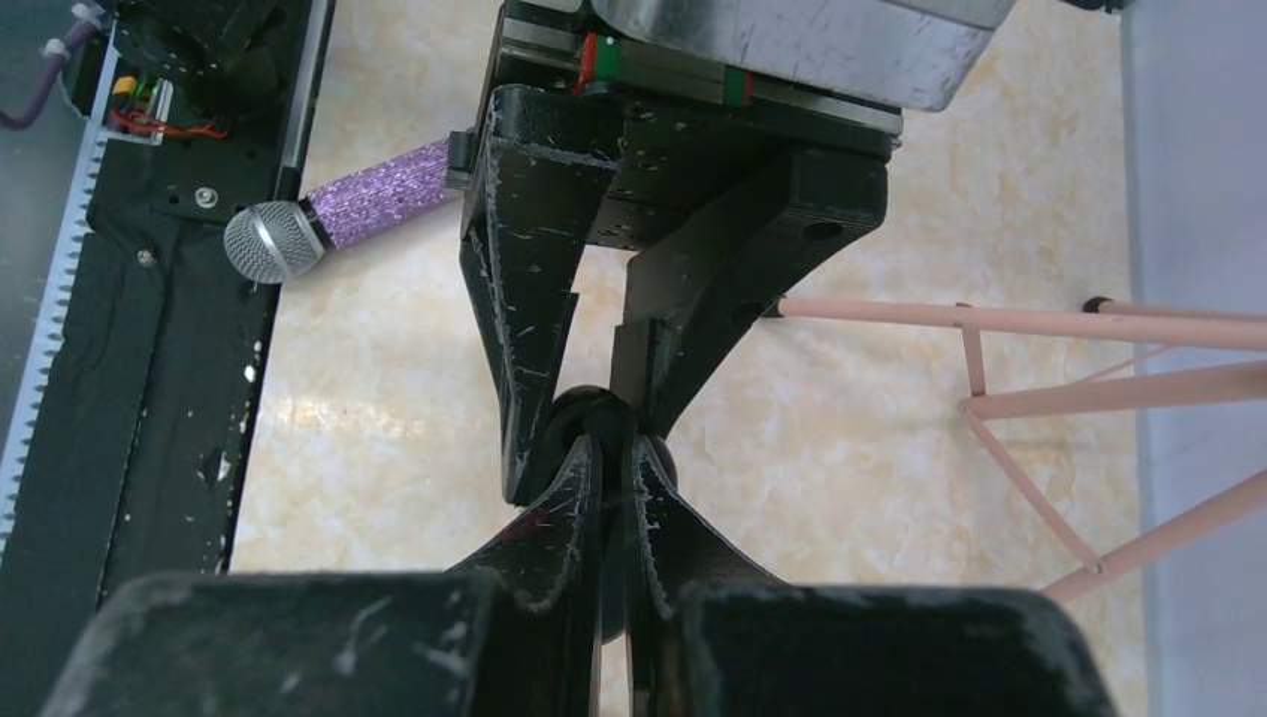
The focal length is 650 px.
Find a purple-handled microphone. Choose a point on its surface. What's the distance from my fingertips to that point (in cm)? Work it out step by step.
Where the fingertips would meet: at (616, 452), depth: about 14.9 cm
Purple-handled microphone: at (283, 232), depth: about 39.6 cm
Ahead = object depth - fingertip depth = 39.6 - 14.9 = 24.7 cm
Right of the fingertips: about -21.3 cm
Down from the fingertips: about -10.1 cm
Distance = sqrt(ahead^2 + right^2 + down^2) = sqrt(24.7^2 + (-21.3)^2 + (-10.1)^2) = 34.1 cm
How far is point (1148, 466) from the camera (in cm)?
56.6
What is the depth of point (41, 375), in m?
0.393
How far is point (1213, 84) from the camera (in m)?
0.570
